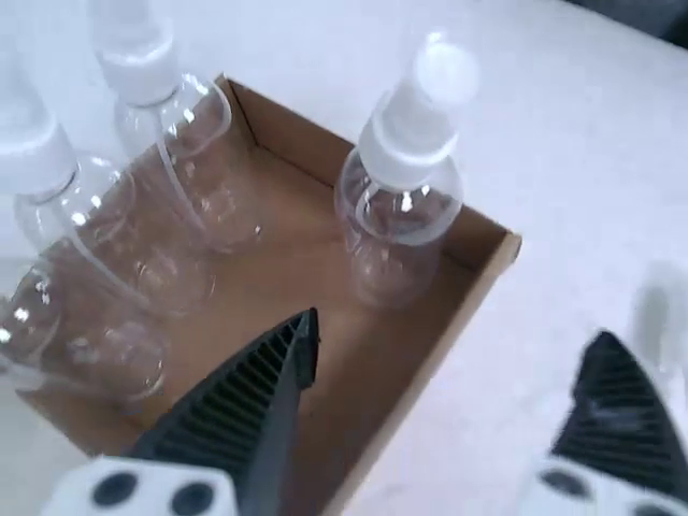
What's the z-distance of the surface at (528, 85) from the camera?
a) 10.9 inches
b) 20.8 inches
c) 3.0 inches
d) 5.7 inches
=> a
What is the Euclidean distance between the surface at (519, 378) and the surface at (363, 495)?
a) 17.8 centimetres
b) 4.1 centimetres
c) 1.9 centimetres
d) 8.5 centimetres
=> d
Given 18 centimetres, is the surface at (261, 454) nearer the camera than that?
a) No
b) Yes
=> b
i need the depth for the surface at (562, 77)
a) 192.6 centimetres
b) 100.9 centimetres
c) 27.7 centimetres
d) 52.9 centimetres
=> c
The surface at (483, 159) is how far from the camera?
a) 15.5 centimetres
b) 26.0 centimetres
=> b
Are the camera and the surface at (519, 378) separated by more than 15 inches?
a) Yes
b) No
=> b
